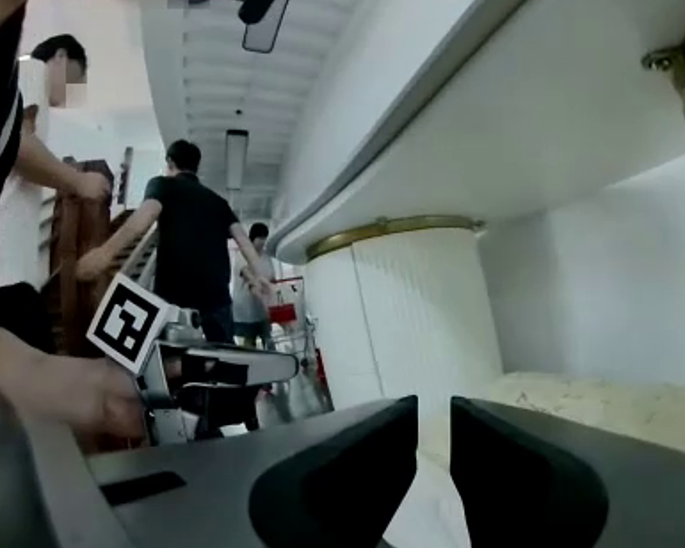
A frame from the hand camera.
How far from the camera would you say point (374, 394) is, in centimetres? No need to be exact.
Roughly 46 cm.

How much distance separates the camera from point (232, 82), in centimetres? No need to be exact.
Estimated at 199 cm.

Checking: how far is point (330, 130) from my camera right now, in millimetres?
Roughly 1768 mm.

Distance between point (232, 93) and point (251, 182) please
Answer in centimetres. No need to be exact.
Looks like 147 cm.

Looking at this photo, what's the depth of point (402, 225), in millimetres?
Depth: 459 mm.

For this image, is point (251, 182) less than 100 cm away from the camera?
Nope.

